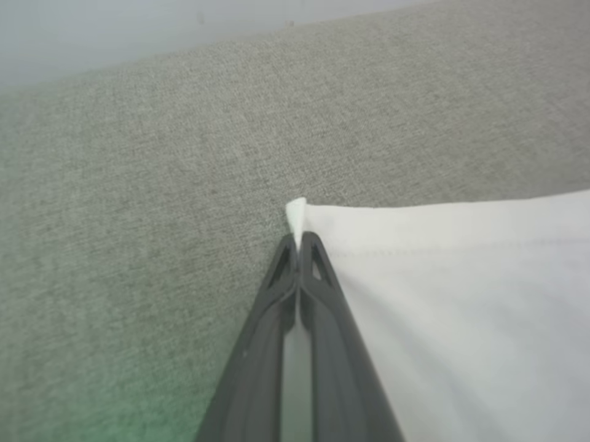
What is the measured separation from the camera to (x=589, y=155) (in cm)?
11.2

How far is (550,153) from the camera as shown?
111mm

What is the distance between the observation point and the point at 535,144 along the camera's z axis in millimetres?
113

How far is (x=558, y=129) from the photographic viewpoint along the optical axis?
0.116 m
